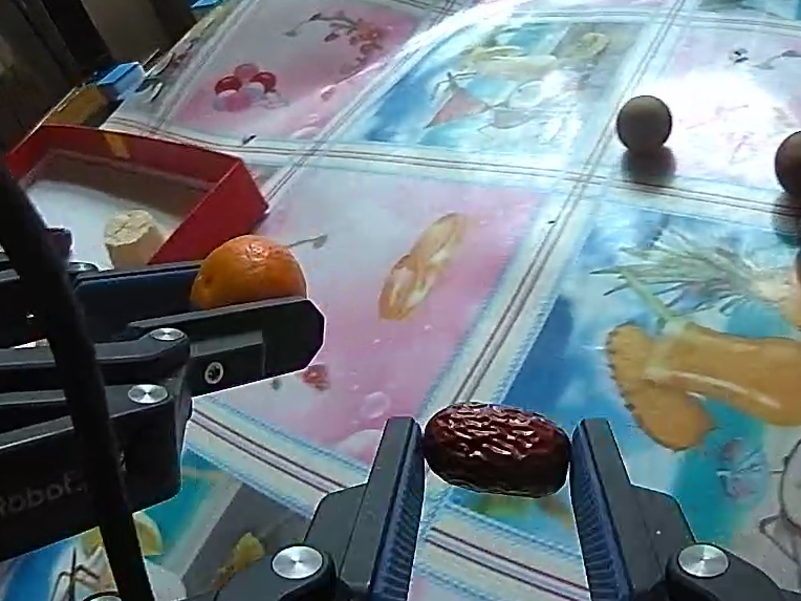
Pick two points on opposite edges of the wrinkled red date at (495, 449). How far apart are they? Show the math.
True span ≈ 1.7 cm
Edge pixels: (488, 491), (503, 405)
Span in the image = sqrt((503 - 488)^2 + (491 - 405)^2) = 87 px
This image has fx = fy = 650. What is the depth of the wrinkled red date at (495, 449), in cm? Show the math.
Depth = focal length * true span / span in the image = 650 * 1.7 / 87 = 12.7 cm
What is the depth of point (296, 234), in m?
0.277
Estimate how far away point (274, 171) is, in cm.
32.1
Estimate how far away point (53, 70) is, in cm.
154.3
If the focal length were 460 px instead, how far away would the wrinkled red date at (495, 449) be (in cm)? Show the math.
Depth = focal length * true span / span in the image = 460 * 1.7 / 87 = 9.0 cm
